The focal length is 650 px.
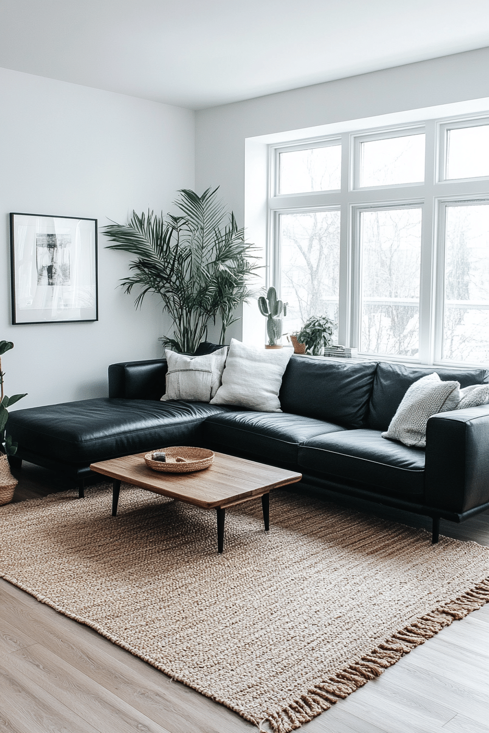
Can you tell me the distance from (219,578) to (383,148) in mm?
3545

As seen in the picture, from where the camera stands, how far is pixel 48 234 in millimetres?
4848

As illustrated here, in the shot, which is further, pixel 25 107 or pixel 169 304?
pixel 169 304

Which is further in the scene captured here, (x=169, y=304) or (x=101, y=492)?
(x=169, y=304)

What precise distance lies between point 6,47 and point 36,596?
10.9 feet

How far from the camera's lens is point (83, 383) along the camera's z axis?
5.20 metres

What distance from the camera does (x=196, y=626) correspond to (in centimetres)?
239

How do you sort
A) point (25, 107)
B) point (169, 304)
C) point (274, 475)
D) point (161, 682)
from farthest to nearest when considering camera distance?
point (169, 304)
point (25, 107)
point (274, 475)
point (161, 682)

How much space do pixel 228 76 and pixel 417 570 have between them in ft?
11.8

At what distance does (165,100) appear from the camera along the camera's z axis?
17.7 feet

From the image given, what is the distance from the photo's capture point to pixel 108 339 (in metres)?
5.35

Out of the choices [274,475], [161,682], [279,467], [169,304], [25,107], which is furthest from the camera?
[169,304]

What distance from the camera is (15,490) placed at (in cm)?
402

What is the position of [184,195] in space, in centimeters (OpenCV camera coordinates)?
(-52, -149, 571)

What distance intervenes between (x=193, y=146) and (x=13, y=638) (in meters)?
4.59

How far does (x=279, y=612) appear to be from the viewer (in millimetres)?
2516

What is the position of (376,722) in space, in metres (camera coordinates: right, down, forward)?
(0.38, 1.02, 1.88)

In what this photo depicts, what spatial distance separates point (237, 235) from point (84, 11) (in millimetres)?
2286

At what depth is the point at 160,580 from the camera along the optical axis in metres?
2.78

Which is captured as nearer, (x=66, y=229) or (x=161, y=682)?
(x=161, y=682)

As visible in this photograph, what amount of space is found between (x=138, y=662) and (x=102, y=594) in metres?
0.52

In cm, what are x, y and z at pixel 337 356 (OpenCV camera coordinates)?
(71, -7, 503)

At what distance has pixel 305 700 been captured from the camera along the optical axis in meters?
1.97
